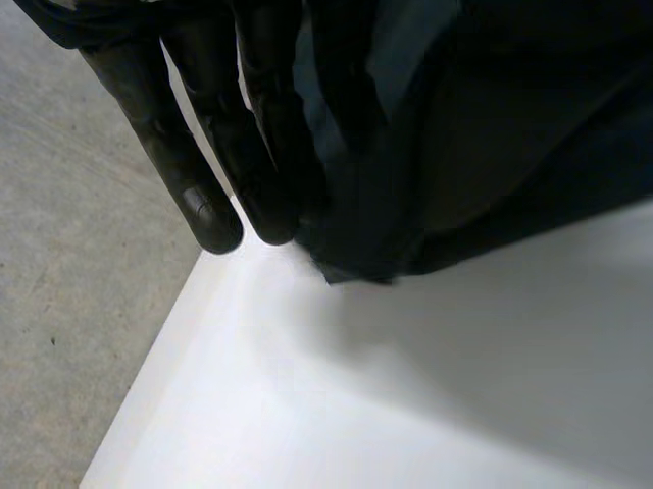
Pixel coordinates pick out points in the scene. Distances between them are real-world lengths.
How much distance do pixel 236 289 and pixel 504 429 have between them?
9.89 inches

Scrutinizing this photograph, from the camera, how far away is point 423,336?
0.450ft

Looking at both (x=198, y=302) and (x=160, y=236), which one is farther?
(x=160, y=236)

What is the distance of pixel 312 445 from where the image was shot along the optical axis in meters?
0.15

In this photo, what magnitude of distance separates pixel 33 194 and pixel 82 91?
0.455ft

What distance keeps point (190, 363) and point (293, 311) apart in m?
0.15

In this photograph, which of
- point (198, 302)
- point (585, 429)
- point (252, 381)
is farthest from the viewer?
point (198, 302)

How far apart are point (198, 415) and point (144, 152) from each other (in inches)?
14.90

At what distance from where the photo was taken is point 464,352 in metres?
0.12

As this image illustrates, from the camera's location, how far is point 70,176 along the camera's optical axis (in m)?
0.47

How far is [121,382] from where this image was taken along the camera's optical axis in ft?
1.56

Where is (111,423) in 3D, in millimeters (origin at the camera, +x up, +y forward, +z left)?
(-207, 468, 254)

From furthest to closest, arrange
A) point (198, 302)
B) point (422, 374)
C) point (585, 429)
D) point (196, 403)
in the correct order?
point (198, 302)
point (196, 403)
point (422, 374)
point (585, 429)

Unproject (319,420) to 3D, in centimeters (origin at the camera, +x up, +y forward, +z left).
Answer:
(-6.7, 15.5, 0.3)

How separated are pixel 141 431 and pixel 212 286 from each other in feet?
0.46

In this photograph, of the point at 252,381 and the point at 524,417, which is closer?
the point at 524,417

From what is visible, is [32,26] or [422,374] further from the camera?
[32,26]

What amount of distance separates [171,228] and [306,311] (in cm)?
37.5

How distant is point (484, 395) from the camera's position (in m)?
0.11

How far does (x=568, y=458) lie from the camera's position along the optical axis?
8.7 cm

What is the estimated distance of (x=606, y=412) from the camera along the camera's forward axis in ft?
0.28

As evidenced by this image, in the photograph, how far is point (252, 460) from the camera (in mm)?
178

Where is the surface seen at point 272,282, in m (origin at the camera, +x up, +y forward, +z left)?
(-0.023, 0.265, 0.036)
